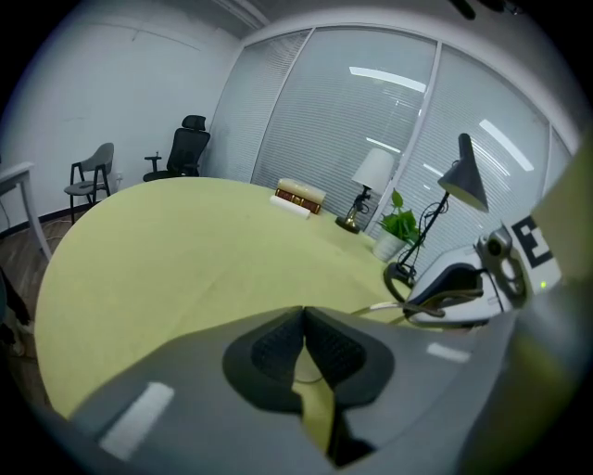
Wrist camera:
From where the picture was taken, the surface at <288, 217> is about 18.6in away.
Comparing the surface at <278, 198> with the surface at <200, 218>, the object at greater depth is the surface at <278, 198>.
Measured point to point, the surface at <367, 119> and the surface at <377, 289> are 39.0in apart.
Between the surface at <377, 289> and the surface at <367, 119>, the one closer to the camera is the surface at <377, 289>.
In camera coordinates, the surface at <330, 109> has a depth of 30.2in.
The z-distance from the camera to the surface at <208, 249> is 8.2in.
